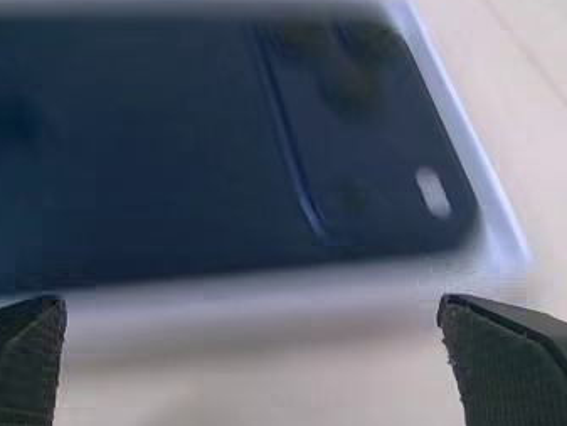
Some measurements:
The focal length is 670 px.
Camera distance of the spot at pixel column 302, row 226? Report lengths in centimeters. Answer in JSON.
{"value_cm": 15.1}

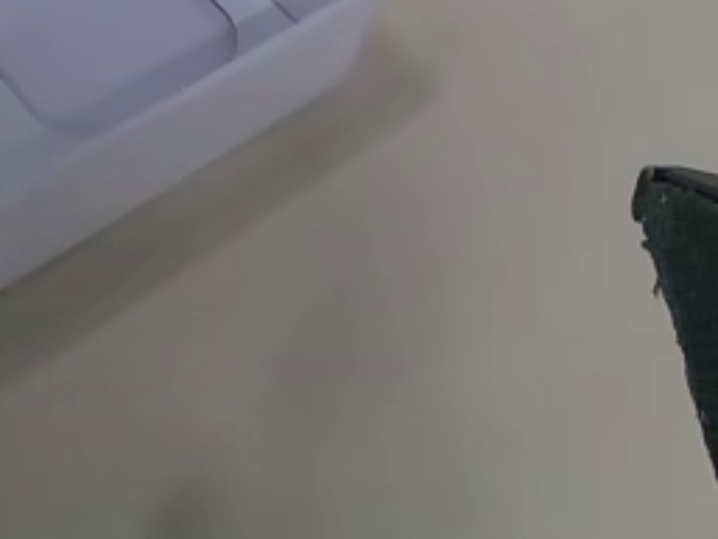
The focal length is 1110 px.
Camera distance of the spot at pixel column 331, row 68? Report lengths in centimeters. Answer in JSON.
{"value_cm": 19.0}

